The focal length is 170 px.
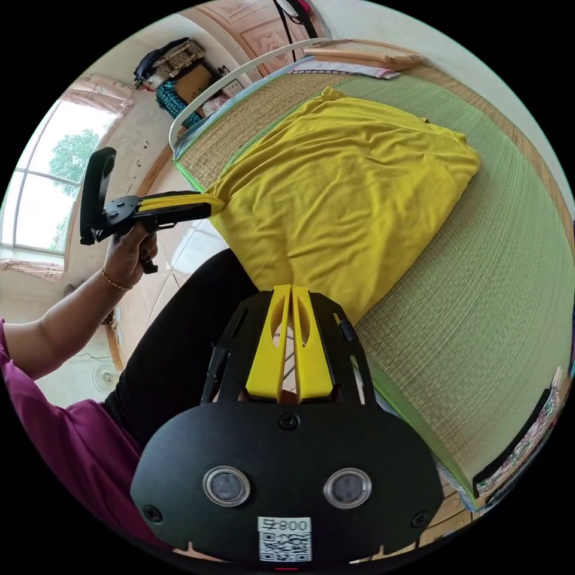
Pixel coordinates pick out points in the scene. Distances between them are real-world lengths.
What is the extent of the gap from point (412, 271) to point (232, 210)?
0.288 meters

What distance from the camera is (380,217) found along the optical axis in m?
0.189

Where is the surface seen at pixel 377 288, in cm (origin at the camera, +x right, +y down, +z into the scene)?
(10.4, -0.4, 18.2)

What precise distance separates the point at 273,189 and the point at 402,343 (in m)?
0.289

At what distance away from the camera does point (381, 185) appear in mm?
190

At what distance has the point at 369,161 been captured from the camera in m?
0.195

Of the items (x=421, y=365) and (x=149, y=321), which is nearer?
(x=421, y=365)

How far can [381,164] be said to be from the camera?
0.628ft

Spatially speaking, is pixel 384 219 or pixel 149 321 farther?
pixel 149 321

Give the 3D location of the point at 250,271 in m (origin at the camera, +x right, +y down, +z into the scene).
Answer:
(-0.055, -0.031, 0.235)

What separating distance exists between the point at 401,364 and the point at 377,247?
0.155 meters

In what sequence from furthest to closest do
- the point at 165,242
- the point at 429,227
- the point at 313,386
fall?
1. the point at 165,242
2. the point at 429,227
3. the point at 313,386

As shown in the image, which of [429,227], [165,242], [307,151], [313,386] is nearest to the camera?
[313,386]

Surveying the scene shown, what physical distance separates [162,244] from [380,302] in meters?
1.861

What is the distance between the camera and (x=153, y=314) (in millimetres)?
1333

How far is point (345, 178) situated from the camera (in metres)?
0.205

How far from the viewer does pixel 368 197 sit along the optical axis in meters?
0.197

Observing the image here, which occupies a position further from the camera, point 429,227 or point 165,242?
point 165,242

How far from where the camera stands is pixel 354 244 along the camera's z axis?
0.201m

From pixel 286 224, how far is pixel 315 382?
21.2 cm

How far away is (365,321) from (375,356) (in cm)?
4.9

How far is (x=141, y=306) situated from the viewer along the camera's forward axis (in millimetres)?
1455

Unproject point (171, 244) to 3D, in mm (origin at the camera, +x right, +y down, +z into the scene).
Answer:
(-1086, -441, 1289)
